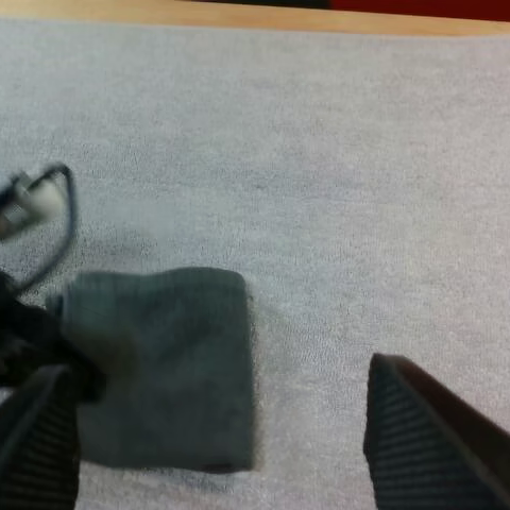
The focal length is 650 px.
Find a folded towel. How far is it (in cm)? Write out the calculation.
Pixel: (165, 351)
Opposite edges: (148, 274), (157, 467)
Size in pixels = sqrt((157 - 148)^2 + (467 - 274)^2) = 193 px
Real size ≈ 14.9 cm
Depth = focal length * real size / size in pixels = 650 * 14.9 / 193 = 50.2 cm
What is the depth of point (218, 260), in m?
0.52
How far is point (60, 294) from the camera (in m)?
0.51
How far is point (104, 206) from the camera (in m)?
0.56
